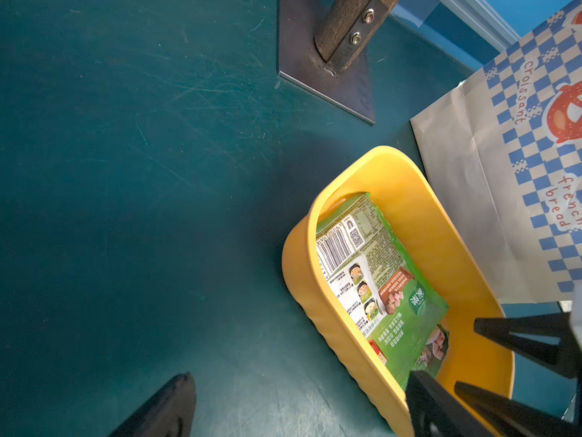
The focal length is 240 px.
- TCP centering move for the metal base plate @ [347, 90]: Right: 5.3 centimeters, up: 10.0 centimeters.
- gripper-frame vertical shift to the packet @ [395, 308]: Down: 7.8 centimeters.
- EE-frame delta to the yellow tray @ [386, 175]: Right: 7.4 centimeters, up: 3.3 centimeters, forward: 15.5 centimeters.
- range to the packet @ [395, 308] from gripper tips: 16.6 centimeters.
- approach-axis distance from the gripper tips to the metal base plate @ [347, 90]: 27.0 centimeters.
